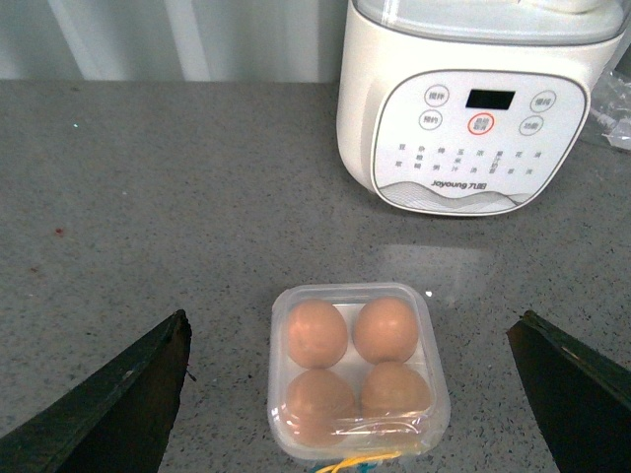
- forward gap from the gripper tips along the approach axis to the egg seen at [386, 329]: 10.4 centimetres
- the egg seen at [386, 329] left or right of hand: right
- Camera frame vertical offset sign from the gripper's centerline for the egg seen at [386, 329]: down
